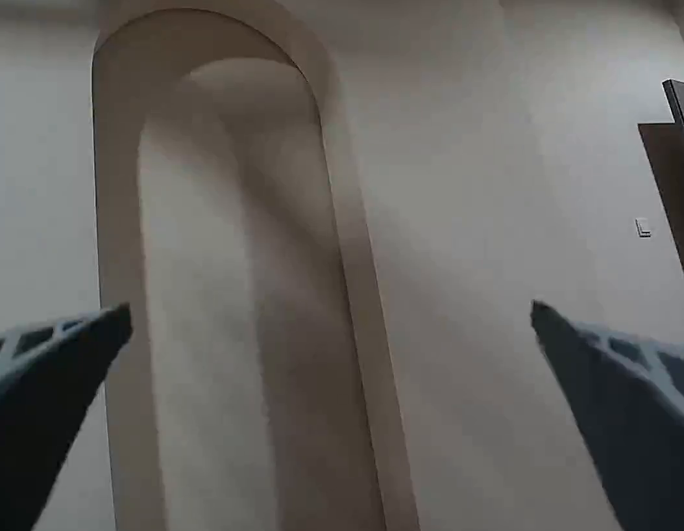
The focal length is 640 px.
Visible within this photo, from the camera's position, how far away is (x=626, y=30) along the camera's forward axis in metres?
3.407

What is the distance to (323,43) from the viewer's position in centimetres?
202.5

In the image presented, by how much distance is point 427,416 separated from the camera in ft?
6.233

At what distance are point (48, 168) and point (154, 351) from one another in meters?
0.566

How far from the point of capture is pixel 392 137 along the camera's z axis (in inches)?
81.65

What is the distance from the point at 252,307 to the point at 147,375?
1.180 feet

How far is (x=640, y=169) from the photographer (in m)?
3.098

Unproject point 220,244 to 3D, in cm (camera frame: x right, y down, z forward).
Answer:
(-36.1, -5.2, 190.1)

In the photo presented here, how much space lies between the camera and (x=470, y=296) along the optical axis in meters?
2.087

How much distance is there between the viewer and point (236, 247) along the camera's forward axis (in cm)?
192.2

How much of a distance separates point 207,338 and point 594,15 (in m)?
2.780

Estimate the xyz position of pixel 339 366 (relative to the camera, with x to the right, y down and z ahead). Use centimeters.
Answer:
(-0.8, 31.6, 201.1)

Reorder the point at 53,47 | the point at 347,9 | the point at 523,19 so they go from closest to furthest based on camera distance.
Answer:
the point at 53,47 → the point at 347,9 → the point at 523,19

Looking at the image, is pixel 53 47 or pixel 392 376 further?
pixel 392 376

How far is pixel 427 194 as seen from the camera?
209.2 centimetres

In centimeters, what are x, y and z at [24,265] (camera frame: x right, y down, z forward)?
(-73.5, 1.5, 144.1)

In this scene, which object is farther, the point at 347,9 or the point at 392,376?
the point at 347,9

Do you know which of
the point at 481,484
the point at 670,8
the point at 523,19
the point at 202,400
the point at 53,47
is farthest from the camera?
the point at 670,8

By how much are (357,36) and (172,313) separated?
1112mm

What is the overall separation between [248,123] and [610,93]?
2.073m

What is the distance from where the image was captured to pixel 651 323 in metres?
2.840

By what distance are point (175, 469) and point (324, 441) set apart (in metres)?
0.446

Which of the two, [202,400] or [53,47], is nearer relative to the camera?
[53,47]
